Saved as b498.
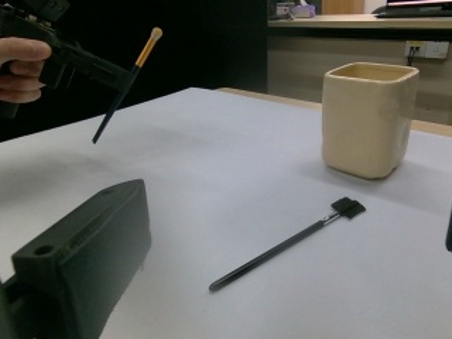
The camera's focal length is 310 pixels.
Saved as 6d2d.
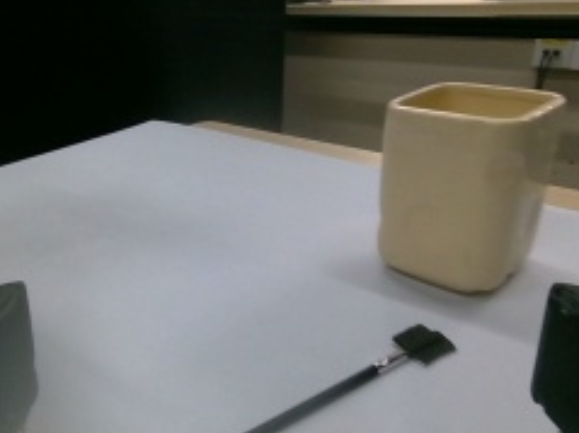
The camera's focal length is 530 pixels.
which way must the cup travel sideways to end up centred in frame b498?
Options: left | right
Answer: left
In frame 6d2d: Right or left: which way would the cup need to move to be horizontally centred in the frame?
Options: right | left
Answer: left
